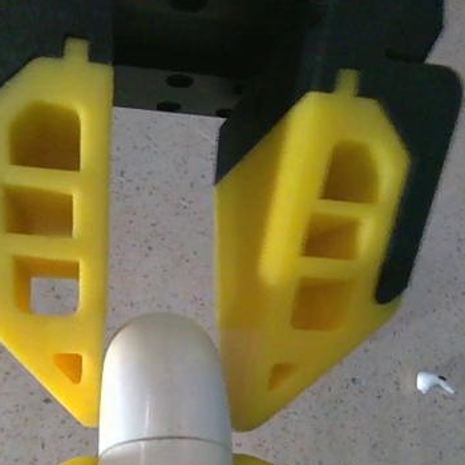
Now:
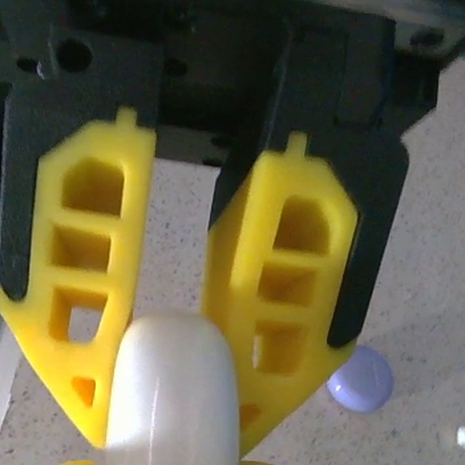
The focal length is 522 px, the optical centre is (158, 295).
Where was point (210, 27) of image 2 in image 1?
moved
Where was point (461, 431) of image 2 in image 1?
[421, 376]
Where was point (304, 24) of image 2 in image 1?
moved
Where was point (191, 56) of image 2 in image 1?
moved
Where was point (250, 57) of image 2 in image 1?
moved
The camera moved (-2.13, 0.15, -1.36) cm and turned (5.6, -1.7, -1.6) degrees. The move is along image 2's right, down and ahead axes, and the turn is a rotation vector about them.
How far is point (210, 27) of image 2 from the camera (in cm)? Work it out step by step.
Same point in image 1: it moved, so can't triangulate
Depth ≈ 9.2 cm
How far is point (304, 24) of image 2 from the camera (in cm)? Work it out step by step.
Same point in image 1: it moved, so can't triangulate
Depth ≈ 8.7 cm
